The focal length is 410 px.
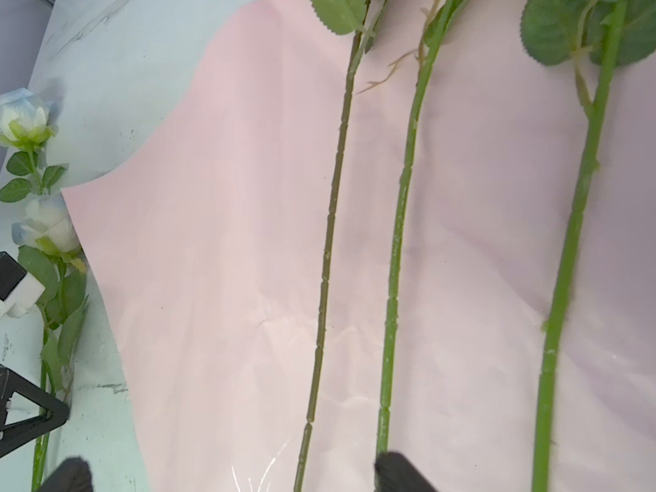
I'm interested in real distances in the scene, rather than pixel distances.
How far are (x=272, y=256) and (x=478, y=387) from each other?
132mm

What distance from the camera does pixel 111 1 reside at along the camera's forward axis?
463mm

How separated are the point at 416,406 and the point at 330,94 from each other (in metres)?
0.189

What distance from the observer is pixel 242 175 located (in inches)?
11.90

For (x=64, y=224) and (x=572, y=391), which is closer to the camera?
(x=572, y=391)

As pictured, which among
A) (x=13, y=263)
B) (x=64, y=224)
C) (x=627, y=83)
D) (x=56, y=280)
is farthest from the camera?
(x=64, y=224)

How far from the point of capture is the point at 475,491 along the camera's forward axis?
0.673 feet

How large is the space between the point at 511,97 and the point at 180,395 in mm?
264

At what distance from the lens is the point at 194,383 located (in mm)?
277

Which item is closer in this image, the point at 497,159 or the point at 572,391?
the point at 572,391

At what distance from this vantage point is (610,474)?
0.192 meters

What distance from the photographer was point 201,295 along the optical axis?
29.2 cm

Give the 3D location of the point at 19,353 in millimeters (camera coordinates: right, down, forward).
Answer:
(-330, 110, 378)

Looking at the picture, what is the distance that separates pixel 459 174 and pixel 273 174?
11.8 centimetres

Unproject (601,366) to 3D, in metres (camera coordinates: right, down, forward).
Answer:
(0.107, 0.046, 0.201)

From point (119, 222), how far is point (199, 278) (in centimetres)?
12.1

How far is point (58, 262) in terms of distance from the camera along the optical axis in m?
0.353

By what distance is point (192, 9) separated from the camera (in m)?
0.382

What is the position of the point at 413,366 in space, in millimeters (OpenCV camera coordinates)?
(40, 57, 227)

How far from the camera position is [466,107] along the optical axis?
24.9 centimetres

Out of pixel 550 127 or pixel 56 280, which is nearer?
pixel 550 127

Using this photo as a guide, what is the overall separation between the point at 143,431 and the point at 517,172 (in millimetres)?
286

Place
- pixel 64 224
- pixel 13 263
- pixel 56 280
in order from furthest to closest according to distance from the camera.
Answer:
pixel 64 224 > pixel 56 280 > pixel 13 263
